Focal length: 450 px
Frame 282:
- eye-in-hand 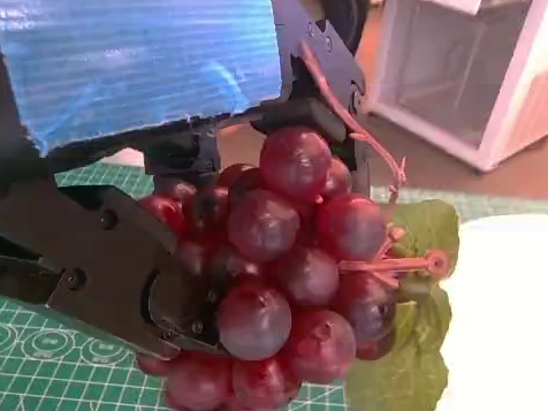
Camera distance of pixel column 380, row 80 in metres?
1.91 metres
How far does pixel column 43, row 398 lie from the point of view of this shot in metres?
0.23 metres
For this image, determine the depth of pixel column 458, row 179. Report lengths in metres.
1.62 metres
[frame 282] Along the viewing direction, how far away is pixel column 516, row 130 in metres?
1.70 metres
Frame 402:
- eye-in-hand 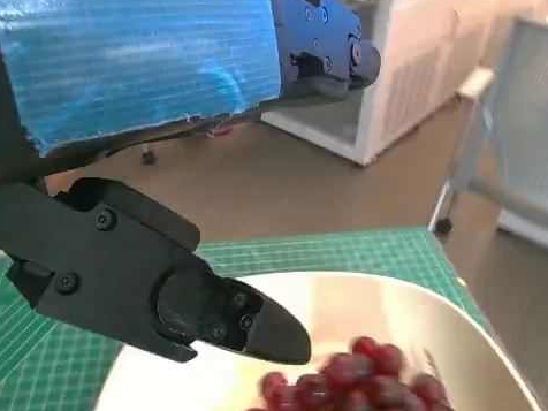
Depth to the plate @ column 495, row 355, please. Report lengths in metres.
0.27 metres
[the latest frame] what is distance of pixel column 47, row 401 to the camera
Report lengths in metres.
0.29 metres
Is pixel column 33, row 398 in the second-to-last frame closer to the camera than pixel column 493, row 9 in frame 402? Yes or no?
Yes
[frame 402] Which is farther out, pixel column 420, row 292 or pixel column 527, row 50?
Pixel column 527, row 50
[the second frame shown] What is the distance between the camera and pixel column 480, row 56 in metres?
2.23 metres
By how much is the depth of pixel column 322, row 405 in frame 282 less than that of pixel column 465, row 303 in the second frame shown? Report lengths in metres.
0.14 metres
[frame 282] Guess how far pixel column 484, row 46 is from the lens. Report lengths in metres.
1.57 metres
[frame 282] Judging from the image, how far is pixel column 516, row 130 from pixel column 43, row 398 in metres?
1.85 metres
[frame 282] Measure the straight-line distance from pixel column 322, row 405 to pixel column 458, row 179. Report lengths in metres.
1.55 metres
